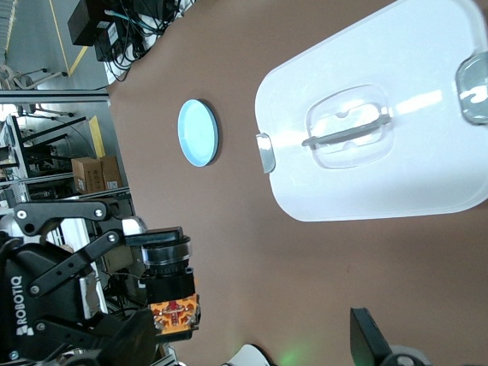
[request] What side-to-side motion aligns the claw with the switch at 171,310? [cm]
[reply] 6.3 cm left
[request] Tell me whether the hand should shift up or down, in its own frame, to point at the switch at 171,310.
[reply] down
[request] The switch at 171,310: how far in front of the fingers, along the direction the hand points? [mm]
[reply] 73 mm
